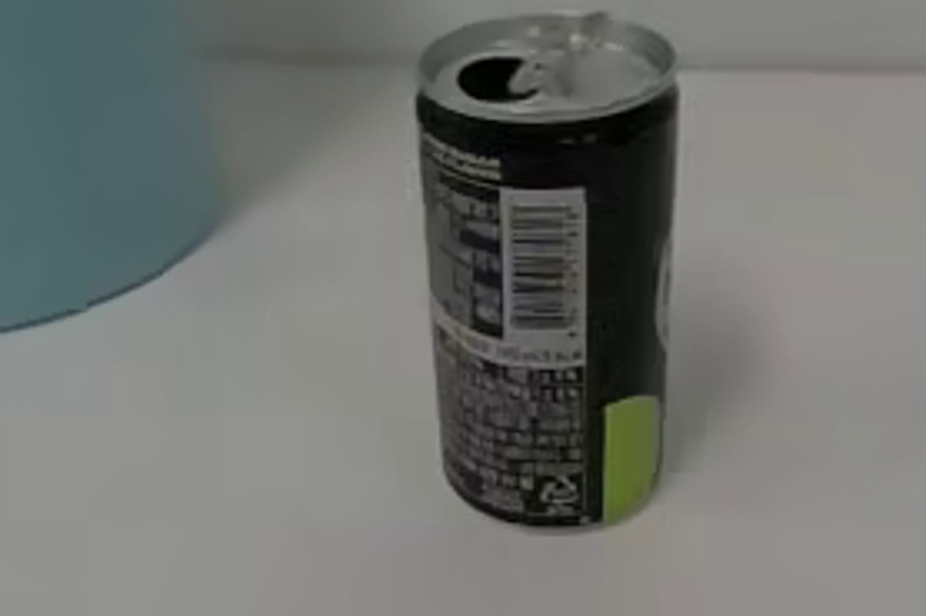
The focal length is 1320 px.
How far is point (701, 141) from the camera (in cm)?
45.7
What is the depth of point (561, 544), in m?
0.289
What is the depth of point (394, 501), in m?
0.304
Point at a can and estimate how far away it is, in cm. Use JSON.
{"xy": [544, 181], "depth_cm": 24.5}
